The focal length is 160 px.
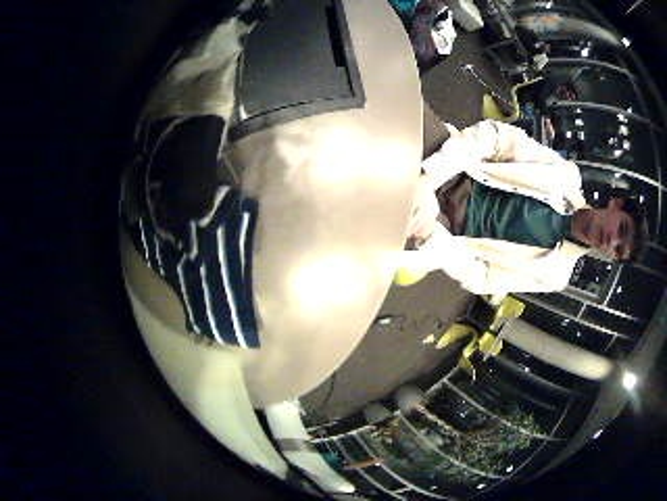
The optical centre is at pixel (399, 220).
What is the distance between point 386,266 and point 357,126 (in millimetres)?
167

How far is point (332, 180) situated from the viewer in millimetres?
140

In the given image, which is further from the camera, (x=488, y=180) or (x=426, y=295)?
(x=426, y=295)

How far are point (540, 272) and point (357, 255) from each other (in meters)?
0.511

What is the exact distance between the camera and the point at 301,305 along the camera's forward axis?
0.139m

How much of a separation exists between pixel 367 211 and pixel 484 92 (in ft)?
7.782

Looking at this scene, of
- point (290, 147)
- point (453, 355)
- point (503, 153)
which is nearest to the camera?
point (290, 147)

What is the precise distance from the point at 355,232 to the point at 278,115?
135 mm

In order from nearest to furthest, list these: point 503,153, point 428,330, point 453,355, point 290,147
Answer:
1. point 290,147
2. point 503,153
3. point 428,330
4. point 453,355

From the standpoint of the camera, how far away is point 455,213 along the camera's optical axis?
1.587ft

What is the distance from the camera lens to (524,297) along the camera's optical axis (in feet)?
8.448

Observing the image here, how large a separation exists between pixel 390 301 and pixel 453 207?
108.7 centimetres

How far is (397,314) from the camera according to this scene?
1327 millimetres

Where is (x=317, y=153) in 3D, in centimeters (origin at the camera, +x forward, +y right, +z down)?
(12.6, -7.6, -6.2)

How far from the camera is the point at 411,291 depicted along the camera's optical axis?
1368mm

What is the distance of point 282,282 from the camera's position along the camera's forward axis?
12.5cm

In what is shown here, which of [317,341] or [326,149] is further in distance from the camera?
[317,341]

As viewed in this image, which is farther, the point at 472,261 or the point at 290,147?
the point at 472,261

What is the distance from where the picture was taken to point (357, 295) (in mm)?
181

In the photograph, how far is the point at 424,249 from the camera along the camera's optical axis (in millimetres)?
426

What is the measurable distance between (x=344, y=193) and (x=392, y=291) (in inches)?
49.01

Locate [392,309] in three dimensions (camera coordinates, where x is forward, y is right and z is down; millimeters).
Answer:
(1283, -68, 796)

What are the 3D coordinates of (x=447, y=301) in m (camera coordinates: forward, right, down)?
(1.804, 0.590, 1.023)
